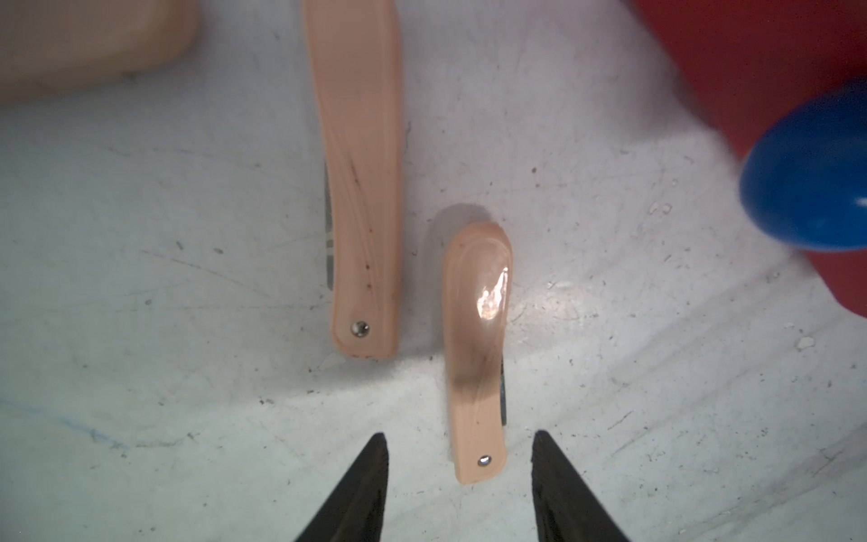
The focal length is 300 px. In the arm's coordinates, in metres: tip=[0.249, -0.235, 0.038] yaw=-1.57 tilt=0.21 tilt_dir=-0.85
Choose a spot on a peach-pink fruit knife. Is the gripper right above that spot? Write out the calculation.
Peach-pink fruit knife: pixel (476, 338)
Where the gripper would land: (436, 390)
Offset right in the picture ≈ 0.012 m
Offset up in the picture ≈ 0.026 m
Picture right, in the arm's axes = (cos(yaw), sin(yaw)) = (cos(-1.57), sin(-1.57)) = (0.001, -1.000)
Picture up, in the arm's axes = (-sin(yaw), cos(yaw)) = (1.000, 0.001)
Move = offset right × picture right + offset up × picture up = 0.012 × (0.001, -1.000) + 0.026 × (1.000, 0.001) = (0.026, -0.012) m
Goal = tip + move = (0.249, -0.235) + (0.026, -0.012) = (0.275, -0.247) m
Length of the move = √(0.026² + (-0.012)²) = 0.029 m
Lined up (within 0.02 m)? 0.029 ≥ 0.02, so no
